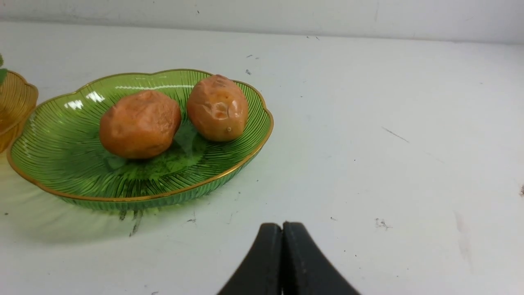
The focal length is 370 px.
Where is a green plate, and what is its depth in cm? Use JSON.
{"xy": [59, 157], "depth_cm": 36.7}
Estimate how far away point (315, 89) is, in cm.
53.4
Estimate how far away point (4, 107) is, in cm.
44.0
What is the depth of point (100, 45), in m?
0.658
